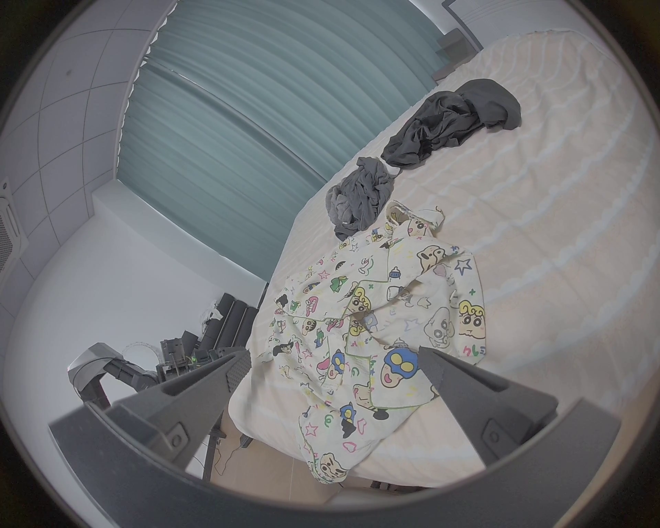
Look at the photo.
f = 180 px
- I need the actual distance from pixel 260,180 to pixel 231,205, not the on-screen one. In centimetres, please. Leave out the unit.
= 48
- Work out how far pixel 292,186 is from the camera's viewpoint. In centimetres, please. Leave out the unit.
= 159
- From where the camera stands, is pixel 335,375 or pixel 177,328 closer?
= pixel 335,375
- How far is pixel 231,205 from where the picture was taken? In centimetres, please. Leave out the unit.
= 175
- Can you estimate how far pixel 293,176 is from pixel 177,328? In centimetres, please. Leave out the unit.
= 215
